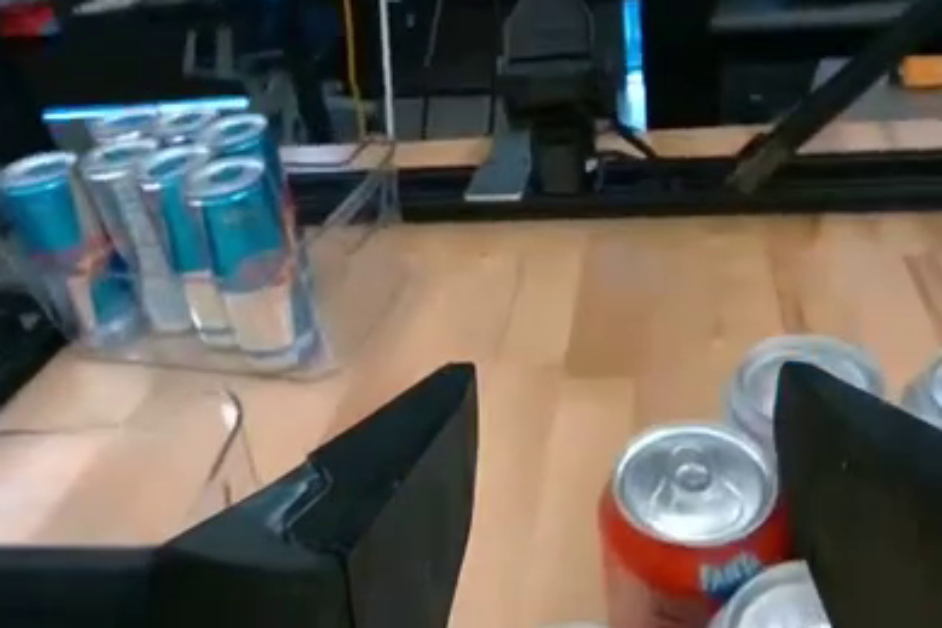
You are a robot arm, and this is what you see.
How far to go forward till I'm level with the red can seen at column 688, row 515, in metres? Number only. 0.11
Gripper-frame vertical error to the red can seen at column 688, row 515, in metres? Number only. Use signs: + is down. 0.11
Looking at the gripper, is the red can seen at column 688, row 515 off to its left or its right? right
